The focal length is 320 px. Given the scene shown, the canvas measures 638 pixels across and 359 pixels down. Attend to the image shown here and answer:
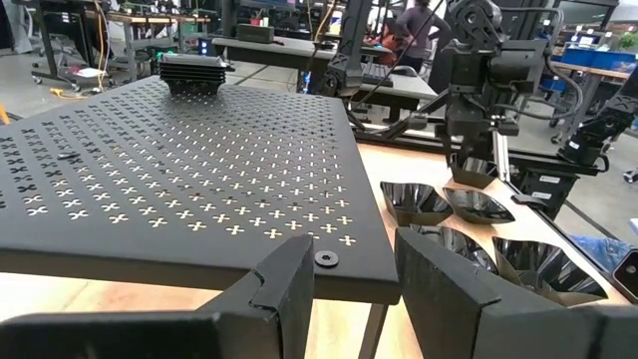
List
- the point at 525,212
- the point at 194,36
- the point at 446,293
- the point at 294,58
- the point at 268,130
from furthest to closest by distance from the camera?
the point at 194,36, the point at 294,58, the point at 525,212, the point at 268,130, the point at 446,293

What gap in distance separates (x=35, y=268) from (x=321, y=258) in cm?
10.5

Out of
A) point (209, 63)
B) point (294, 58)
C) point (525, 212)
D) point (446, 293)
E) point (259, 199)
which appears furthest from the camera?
point (294, 58)

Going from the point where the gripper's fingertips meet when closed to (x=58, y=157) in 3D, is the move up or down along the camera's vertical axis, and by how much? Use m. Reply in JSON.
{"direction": "up", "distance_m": 0.033}

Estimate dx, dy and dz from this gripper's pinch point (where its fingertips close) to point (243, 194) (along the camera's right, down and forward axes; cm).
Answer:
(-4.9, -1.3, 5.3)

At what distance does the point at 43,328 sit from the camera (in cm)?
3.6

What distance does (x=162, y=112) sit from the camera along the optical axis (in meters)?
0.260

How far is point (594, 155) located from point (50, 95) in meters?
4.491

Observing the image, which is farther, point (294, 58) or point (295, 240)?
point (294, 58)

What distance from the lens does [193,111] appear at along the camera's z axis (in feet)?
0.891

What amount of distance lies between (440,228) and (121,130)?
352 millimetres

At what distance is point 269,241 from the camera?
0.439ft

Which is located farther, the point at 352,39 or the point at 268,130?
the point at 352,39

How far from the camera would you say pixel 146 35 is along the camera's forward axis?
460.3 centimetres

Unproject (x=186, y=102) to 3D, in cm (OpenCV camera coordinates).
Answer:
(-12.3, -7.4, 29.3)

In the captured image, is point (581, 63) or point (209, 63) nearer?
point (209, 63)

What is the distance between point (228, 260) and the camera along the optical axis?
0.121 metres

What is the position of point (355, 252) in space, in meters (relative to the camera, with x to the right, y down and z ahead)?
(0.014, 0.028, 0.131)

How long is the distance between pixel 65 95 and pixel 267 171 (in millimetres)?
4316

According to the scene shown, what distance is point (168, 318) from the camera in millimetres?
35

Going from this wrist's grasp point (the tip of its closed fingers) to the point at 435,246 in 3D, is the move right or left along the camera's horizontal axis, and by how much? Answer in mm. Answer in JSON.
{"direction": "right", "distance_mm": 21}

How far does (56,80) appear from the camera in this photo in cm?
367.8

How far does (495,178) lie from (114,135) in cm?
67.0

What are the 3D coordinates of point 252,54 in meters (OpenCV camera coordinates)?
(-0.253, -0.472, 1.181)

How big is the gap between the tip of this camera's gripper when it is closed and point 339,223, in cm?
3.9

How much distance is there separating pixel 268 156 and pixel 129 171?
7.9cm

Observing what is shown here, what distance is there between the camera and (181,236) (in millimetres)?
130
